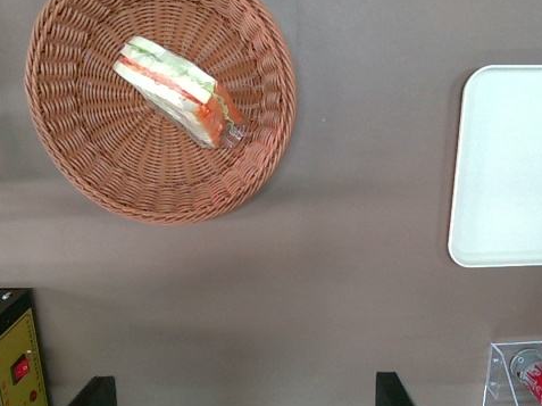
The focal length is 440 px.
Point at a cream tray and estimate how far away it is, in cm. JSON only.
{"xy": [535, 167], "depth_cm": 57.8}
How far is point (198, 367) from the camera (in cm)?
64.8
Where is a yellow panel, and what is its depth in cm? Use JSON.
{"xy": [21, 378], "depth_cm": 56.5}
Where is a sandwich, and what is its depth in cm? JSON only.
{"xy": [176, 88], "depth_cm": 43.4}
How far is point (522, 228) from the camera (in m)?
0.601
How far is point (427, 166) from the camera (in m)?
0.575
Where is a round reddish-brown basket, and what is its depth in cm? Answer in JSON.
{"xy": [114, 167], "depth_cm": 54.8}
